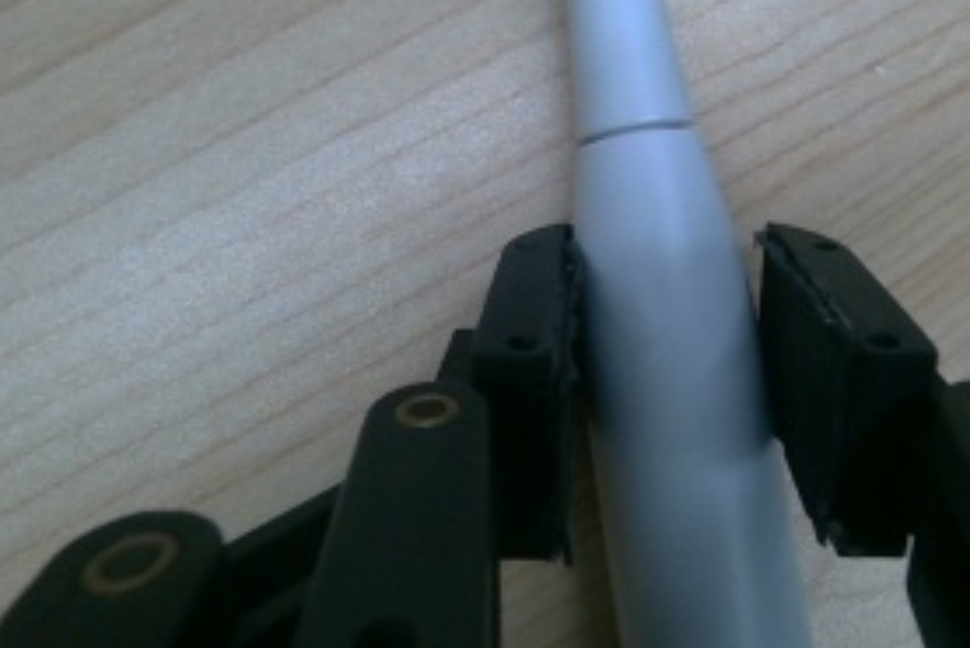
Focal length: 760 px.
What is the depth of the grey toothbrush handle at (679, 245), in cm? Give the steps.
True size ~ 1.8 cm
Opposite edges: (583, 260), (732, 237)
Apparent size = sqrt((732 - 583)**2 + (260 - 237)**2) = 151 px
Depth = focal length * true size / apparent size = 760 * 1.8 / 151 = 9.1 cm
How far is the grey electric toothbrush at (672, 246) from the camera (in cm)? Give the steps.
True size ~ 1.8 cm
Opposite edges: (583, 260), (732, 237)
Apparent size = sqrt((732 - 583)**2 + (260 - 237)**2) = 151 px
Depth = focal length * true size / apparent size = 760 * 1.8 / 151 = 9.1 cm
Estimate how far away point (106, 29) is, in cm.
10.8
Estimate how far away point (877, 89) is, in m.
0.117
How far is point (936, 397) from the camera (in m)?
0.071
